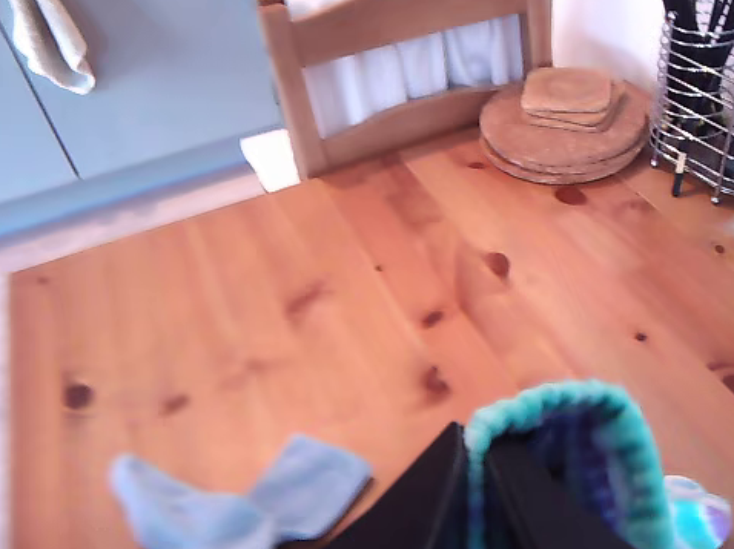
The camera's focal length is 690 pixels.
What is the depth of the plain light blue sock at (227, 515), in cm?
43.5
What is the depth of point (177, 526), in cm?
42.9
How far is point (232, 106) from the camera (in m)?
1.951
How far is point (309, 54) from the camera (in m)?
0.730
